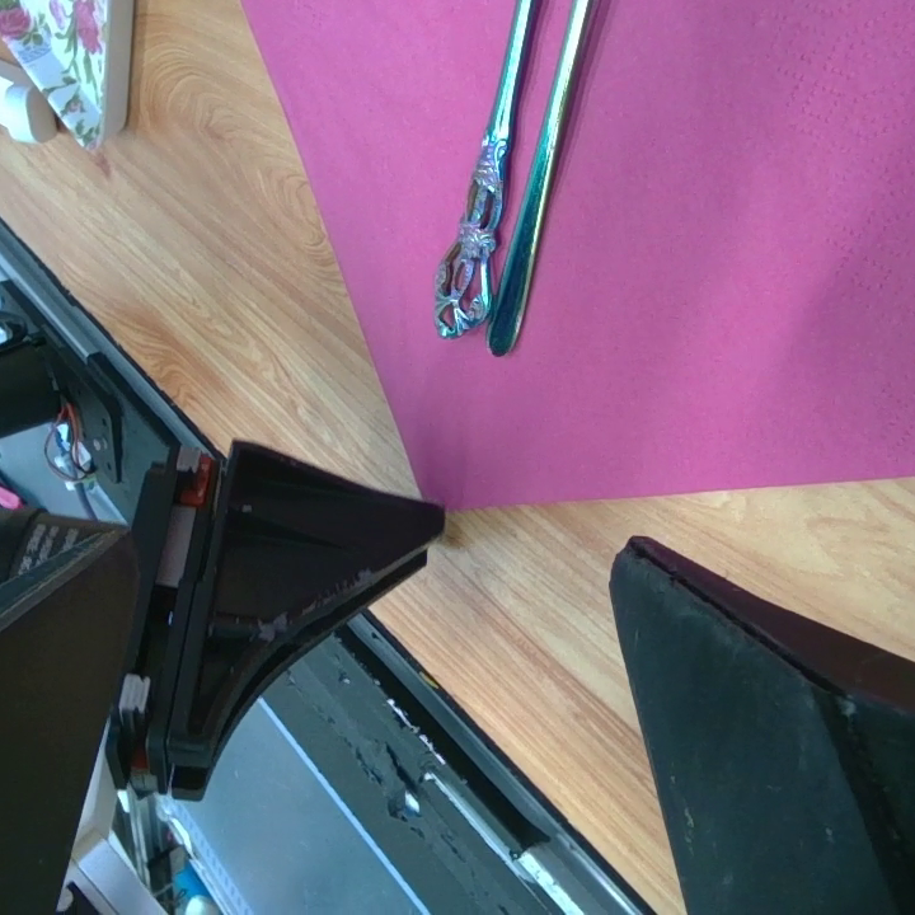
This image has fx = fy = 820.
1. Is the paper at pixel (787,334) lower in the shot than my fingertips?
No.
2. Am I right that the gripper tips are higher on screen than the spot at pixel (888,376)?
No.
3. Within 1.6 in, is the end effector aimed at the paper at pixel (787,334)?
No.
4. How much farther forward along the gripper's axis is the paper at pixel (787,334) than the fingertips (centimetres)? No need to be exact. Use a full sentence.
The fingertips would come level with the paper at pixel (787,334) after a forward move of 5 cm.
